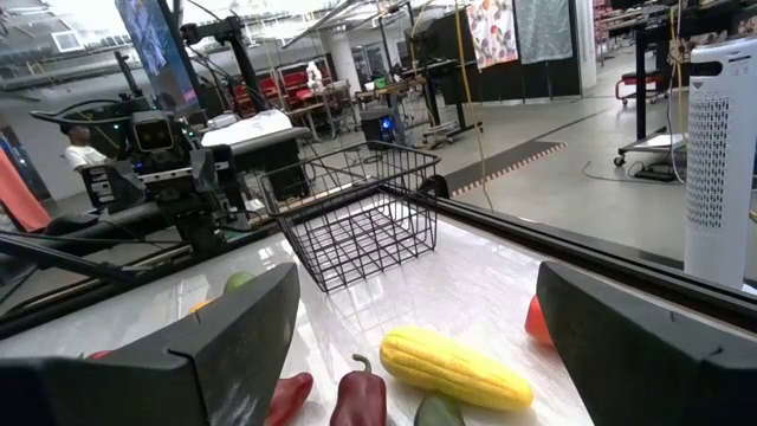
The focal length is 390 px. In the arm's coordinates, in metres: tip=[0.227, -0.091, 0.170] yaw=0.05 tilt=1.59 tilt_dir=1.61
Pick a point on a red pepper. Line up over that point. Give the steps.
Red pepper: pixel (361, 404)
Going straight down, the gripper lands: below the picture
Offset right in the picture ≈ -0.058 m
Offset up in the picture ≈ 0.103 m
Picture right, in the arm's axes = (cos(yaw), sin(yaw)) = (cos(0.05), sin(0.05)) = (0.999, 0.050)
Picture up, in the arm's axes = (-sin(yaw), cos(yaw)) = (-0.050, 0.999)
Move = offset right * picture right + offset up * picture up = -0.058 * (0.999, 0.050) + 0.103 * (-0.050, 0.999) = (-0.063, 0.100) m
New position = tip + move = (0.227, -0.091) + (-0.063, 0.100) = (0.164, 0.009) m
Distance to move = sqrt((-0.063)^2 + 0.100^2) = 0.118 m
Lined up already (within 0.02 m)? 0.118 >= 0.02, so no
